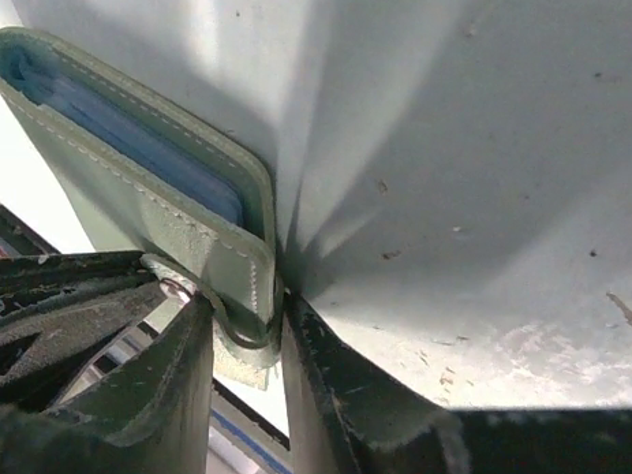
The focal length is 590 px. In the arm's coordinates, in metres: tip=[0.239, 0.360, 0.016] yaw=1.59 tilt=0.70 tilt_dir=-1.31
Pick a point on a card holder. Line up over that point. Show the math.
Card holder: pixel (167, 187)
Where the gripper would land: (262, 287)
Gap right in the image ≈ -0.012 m
Gap up in the image ≈ 0.048 m
Image right, in the arm's axes = (cos(yaw), sin(yaw)) = (cos(1.59), sin(1.59)) = (-0.019, 1.000)
Image up, in the arm's axes = (-sin(yaw), cos(yaw)) = (-1.000, -0.019)
Move = gap right × image right + gap up × image up = -0.012 × (-0.019, 1.000) + 0.048 × (-1.000, -0.019) = (-0.048, -0.013) m
Target = tip + move = (0.239, 0.360) + (-0.048, -0.013) = (0.191, 0.347) m
Distance to move = √((-0.048)² + (-0.013)²) = 0.050 m
Lined up before the move (within 0.02 m)? 0.050 ≥ 0.02, so no
